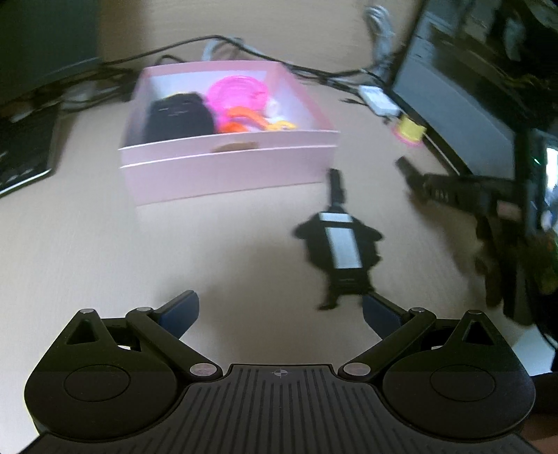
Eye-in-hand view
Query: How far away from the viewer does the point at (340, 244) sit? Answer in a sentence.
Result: The depth of the point at (340, 244) is 23.5 cm.
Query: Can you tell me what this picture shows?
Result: A robot's black gripper reaches over a pale table holding a dark object with a light grey middle, an open pink box of colourful items, and some cables, with another robotic gripper at the right.
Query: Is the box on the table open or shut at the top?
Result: The box is open at the top.
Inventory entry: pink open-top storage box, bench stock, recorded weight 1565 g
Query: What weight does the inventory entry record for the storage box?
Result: 1565 g
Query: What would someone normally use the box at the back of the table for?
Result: Holding and storing items
